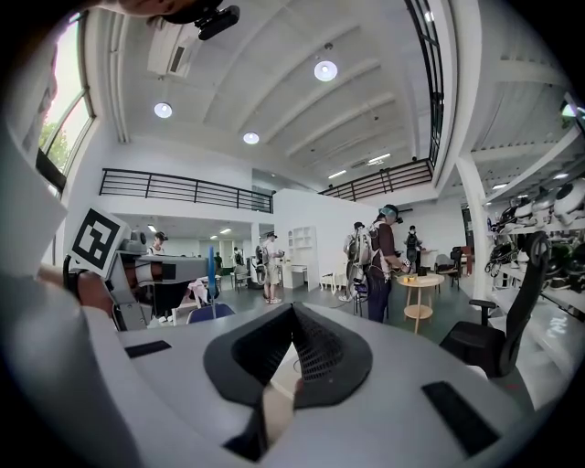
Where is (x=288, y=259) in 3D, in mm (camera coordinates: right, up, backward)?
(-145, -742, -4424)

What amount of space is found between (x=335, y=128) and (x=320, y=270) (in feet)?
18.80

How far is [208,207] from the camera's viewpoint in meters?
3.99

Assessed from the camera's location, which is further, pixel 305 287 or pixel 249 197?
pixel 249 197

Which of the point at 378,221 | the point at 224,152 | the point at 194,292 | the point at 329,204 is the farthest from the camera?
the point at 224,152

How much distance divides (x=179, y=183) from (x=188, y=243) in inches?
154.77

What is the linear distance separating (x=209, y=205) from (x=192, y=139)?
8.933ft

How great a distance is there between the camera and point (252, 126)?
4650mm

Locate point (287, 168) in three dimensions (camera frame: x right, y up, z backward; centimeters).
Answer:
(-27.5, 345.6, -664.4)

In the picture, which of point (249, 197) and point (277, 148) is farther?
point (277, 148)

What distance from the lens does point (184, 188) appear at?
11.874 ft

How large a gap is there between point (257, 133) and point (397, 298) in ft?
24.16

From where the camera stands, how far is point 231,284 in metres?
4.76

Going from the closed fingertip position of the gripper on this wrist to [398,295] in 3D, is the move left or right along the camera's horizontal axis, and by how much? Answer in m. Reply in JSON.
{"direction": "right", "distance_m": 2.335}

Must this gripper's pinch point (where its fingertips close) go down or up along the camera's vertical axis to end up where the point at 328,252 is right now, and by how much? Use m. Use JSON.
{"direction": "down", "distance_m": 0.420}

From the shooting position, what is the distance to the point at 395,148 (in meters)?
5.50

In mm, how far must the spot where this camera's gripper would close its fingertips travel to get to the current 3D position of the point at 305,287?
4261

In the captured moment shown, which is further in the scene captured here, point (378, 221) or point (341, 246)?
point (341, 246)

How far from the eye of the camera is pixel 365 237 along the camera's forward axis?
1.39m

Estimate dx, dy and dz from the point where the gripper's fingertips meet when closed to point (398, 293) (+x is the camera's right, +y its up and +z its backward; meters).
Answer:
(2.409, -1.265, -2.474)

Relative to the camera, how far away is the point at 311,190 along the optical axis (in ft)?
26.73

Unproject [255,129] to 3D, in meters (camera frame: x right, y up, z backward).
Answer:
(-1.552, 4.446, -4.808)

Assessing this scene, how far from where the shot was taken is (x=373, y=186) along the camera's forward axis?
173.08 inches

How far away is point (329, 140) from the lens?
5541 mm

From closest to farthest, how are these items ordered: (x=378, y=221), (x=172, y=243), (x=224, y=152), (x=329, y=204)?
(x=378, y=221) → (x=329, y=204) → (x=224, y=152) → (x=172, y=243)

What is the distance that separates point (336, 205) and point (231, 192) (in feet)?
11.89

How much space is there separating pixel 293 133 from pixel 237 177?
3.15m
